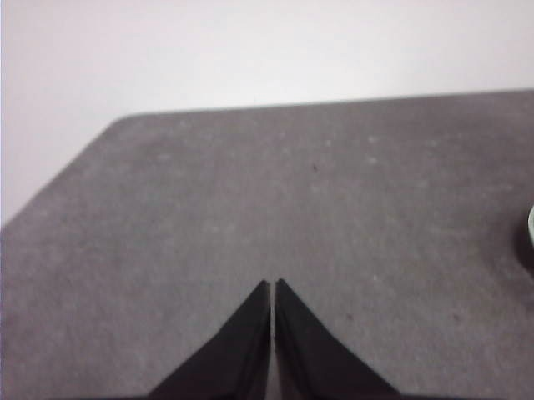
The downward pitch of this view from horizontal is 31 degrees.
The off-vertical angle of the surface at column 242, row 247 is 90 degrees.
